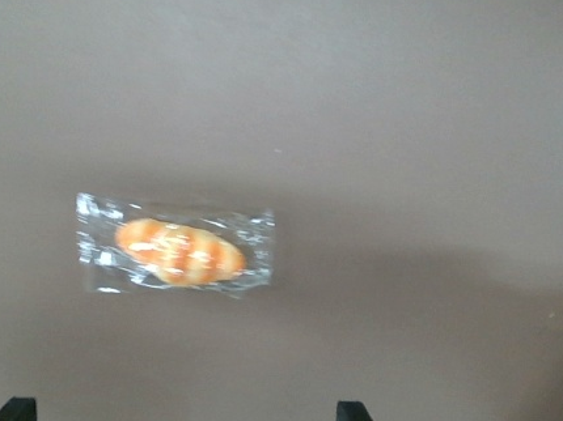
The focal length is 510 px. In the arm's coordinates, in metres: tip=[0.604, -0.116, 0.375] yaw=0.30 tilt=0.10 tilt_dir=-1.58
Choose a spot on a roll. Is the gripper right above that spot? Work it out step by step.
Roll: at (177, 250)
Where the gripper would land: (217, 175)
Offset right in the image ≈ -0.040 m
Offset up in the image ≈ -0.068 m
Image right, in the arm's axes = (cos(yaw), sin(yaw)) = (cos(0.30), sin(0.30)) = (0.955, 0.296)
Image up, in the arm's axes = (-sin(yaw), cos(yaw)) = (-0.296, 0.955)
Move = offset right × image right + offset up × image up = -0.040 × (0.955, 0.296) + (-0.068) × (-0.296, 0.955) = (-0.018, -0.077) m
Target = tip + move = (0.604, -0.116) + (-0.018, -0.077) = (0.586, -0.193) m
Distance to move = √((-0.018)² + (-0.077)²) = 0.079 m
Lined up (within 0.02 m)? 0.079 ≥ 0.02, so no
